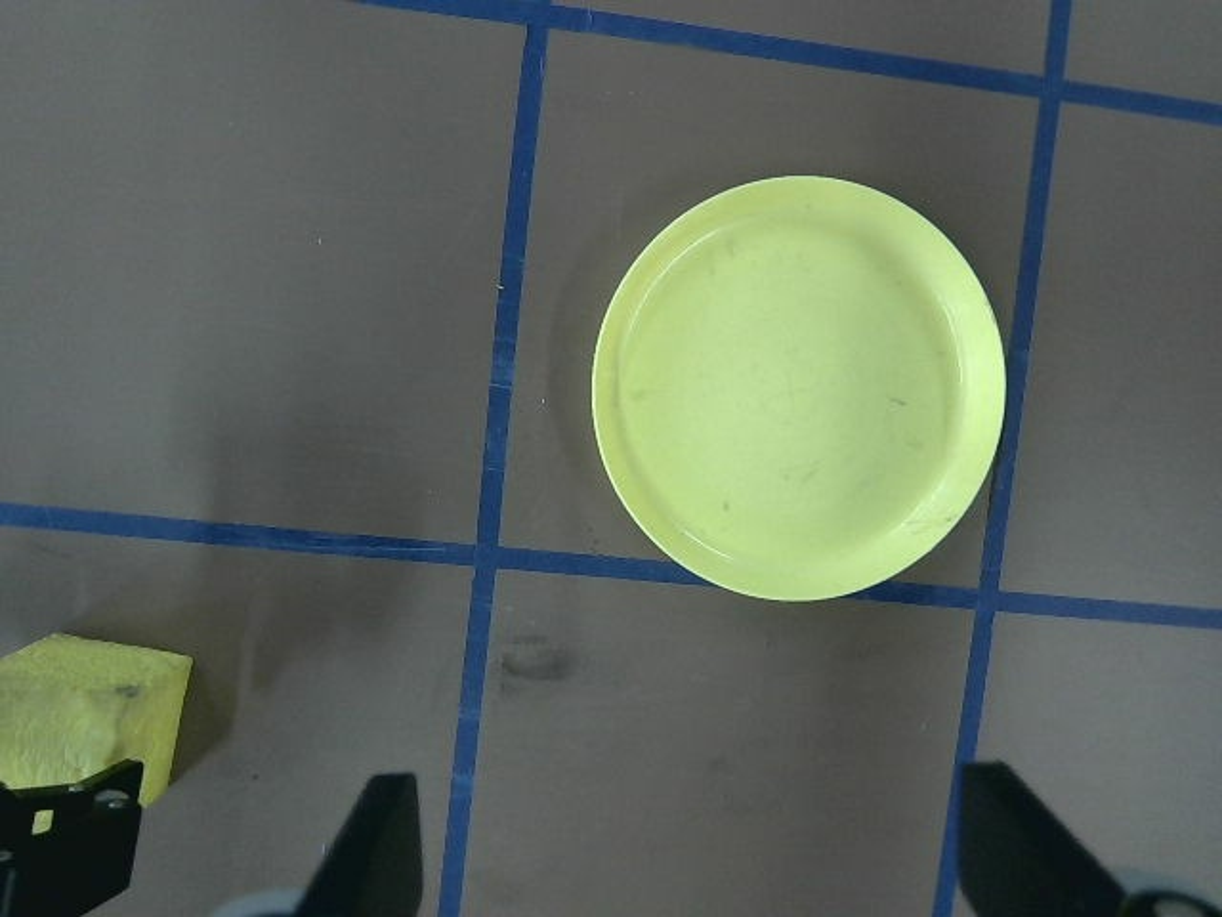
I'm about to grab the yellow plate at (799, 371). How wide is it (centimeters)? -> 18.3 centimeters
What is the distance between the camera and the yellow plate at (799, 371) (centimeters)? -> 39.9 centimeters
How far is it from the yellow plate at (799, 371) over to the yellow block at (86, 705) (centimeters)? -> 31.7 centimeters
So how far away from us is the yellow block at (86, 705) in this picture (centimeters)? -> 32.9 centimeters
